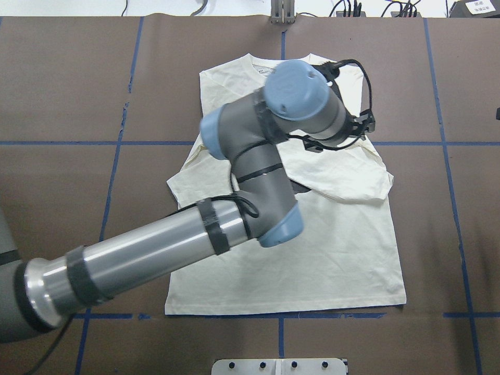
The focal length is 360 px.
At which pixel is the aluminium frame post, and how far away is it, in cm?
(283, 12), 99.1 cm
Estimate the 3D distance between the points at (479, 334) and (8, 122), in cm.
120.3
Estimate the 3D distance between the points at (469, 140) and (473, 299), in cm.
37.9
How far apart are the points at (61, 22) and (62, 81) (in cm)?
20.3
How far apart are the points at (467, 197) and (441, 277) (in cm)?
20.5
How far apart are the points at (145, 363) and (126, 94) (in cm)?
64.3
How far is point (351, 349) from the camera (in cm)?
73.7
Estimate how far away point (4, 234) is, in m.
0.46
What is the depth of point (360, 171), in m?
0.86
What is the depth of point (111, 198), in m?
0.84
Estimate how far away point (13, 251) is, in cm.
46.4
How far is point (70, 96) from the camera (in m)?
0.94
